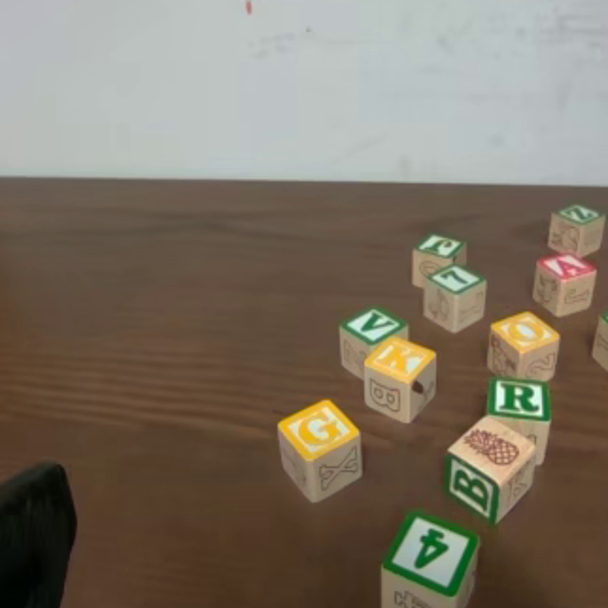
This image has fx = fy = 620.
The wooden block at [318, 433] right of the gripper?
no
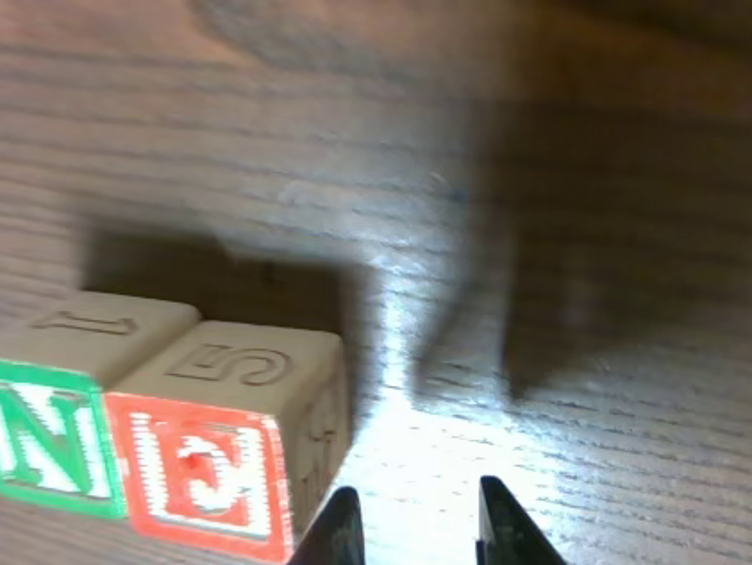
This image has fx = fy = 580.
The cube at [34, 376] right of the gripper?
no
